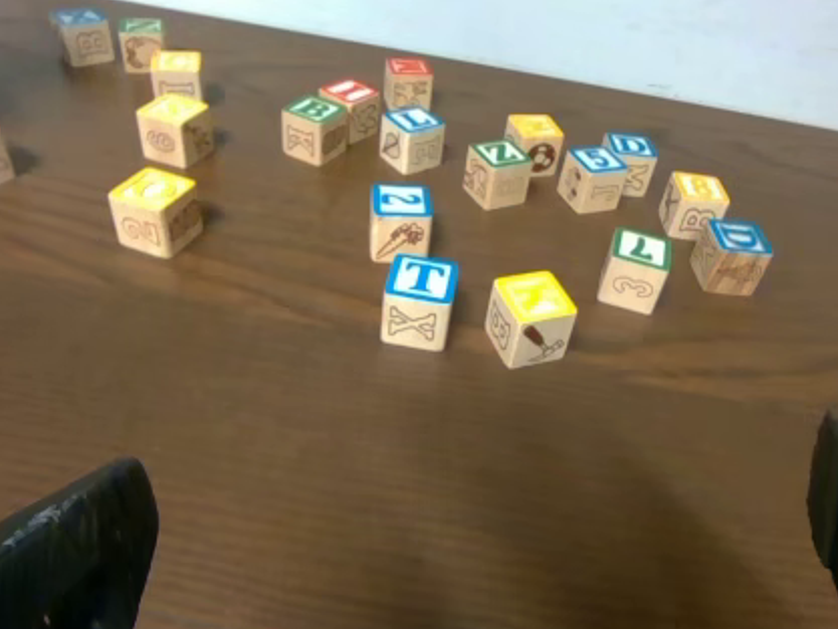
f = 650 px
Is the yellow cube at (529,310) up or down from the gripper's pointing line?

down

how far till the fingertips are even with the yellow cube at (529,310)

181 millimetres

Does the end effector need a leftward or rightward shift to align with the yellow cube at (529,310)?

right

